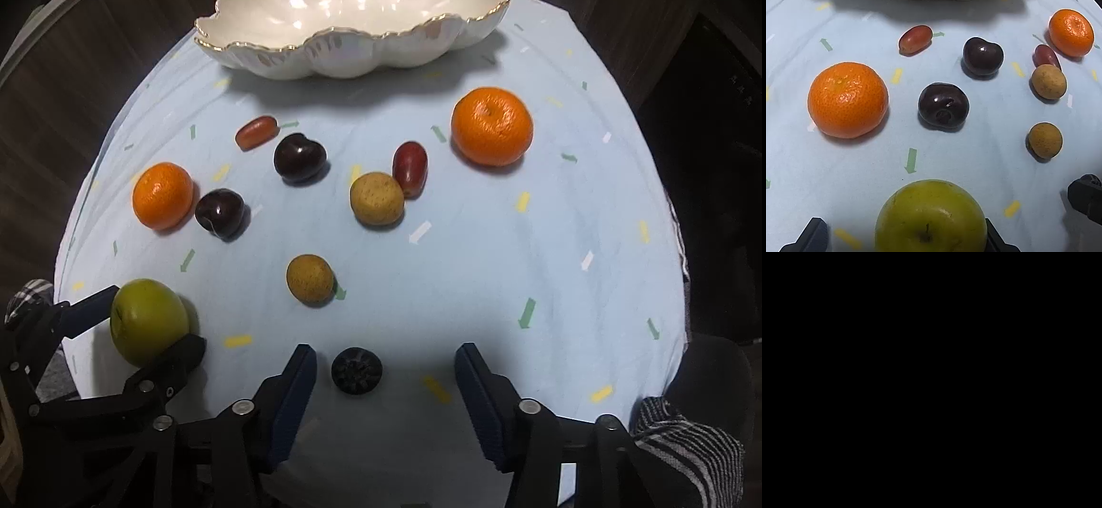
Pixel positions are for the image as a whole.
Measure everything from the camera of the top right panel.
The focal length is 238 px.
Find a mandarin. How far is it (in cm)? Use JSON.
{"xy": [848, 99], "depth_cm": 11.9}
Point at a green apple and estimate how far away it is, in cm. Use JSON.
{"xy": [930, 232], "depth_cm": 8.4}
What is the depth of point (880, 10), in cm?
18.8
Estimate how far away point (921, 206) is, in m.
0.09
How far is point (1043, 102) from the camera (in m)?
0.15
